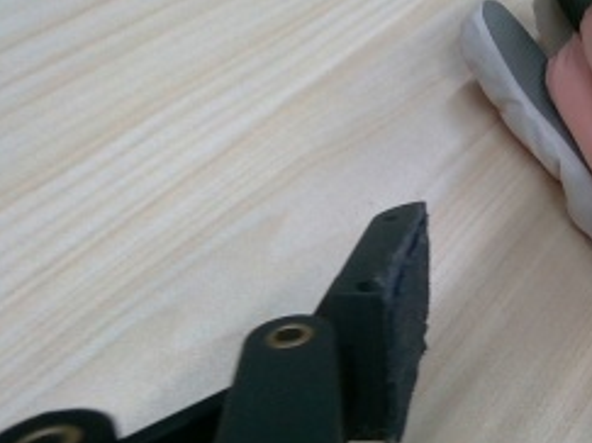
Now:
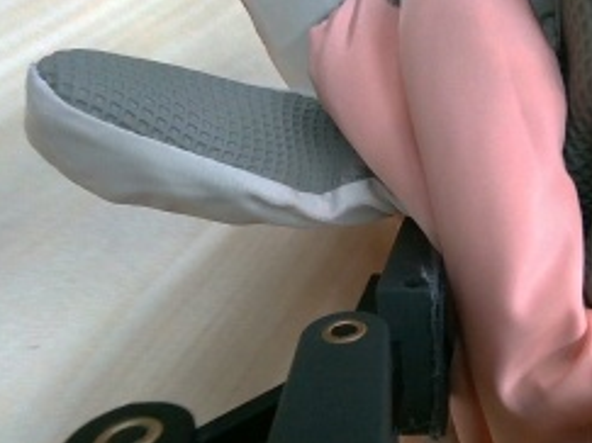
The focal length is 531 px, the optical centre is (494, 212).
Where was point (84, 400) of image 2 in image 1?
hidden
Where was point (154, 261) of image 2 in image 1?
[448, 155]
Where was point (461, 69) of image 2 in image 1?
out of view
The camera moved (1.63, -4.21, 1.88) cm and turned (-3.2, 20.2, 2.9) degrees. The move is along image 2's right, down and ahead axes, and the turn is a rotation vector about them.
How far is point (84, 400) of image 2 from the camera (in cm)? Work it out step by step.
Same point in image 1: hidden, so can't triangulate
Estimated depth ≈ 13.1 cm
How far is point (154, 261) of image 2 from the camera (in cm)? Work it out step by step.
Same point in image 1: (448, 155)
Lens distortion: small
Without the rotation = (448, 155) rotated by (3.2, -20.2, -2.9) degrees = (239, 125)
Shift in y = 125 - 261 = -136 px
Pixels from centre = 125 - 212 = -87 px
Depth = (focal length × move down - pixels from centre × move ahead) / shift = (531 × (-4.21) - (-87) × 1.88) / (-136) = (-2235.51 - (-163.56)) / (-136) = -2071.95 / (-136) = 15.2 cm
